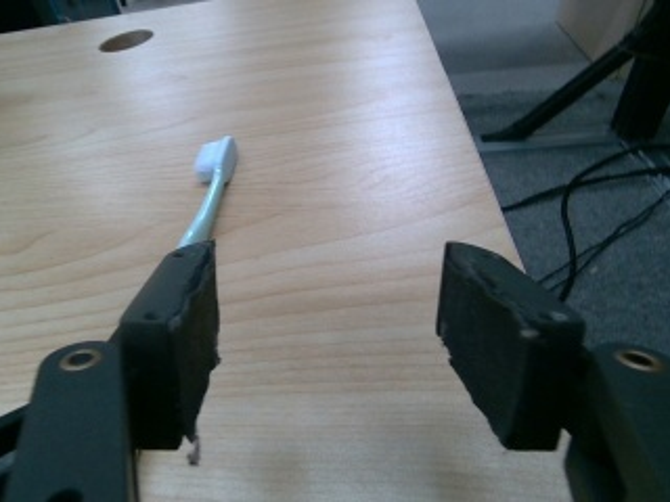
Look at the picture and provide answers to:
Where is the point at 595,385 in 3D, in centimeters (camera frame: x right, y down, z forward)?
(3.7, 1.9, 6.8)

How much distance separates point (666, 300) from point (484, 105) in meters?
0.840

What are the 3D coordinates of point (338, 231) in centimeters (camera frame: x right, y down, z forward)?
(0.1, -0.8, 18.2)

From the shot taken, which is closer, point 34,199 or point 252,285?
point 252,285

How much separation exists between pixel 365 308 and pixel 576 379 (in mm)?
85

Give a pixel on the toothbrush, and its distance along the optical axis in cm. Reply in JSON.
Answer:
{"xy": [214, 193], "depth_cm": 19.7}

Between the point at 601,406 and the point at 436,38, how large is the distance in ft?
7.007

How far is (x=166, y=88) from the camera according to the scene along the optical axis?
30.1 cm

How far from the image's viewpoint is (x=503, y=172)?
1.250 m

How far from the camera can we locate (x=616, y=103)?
1.428m

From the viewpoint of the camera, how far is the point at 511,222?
1.113 metres

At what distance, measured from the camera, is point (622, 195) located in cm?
114.3

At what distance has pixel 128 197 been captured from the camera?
0.700 feet

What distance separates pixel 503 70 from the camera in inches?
66.76

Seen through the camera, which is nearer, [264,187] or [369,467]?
[369,467]

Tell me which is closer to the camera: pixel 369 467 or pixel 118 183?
pixel 369 467

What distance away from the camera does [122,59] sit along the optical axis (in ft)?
1.159

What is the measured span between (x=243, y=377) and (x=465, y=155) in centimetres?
13.9
